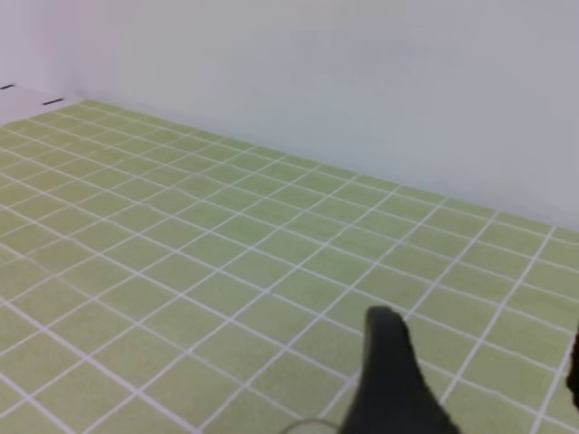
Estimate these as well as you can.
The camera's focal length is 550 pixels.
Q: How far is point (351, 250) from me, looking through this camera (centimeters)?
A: 44.4 cm
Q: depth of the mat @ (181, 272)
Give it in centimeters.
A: 42.2 cm
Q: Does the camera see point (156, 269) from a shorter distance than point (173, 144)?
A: yes
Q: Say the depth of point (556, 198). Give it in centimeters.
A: 47.1 cm
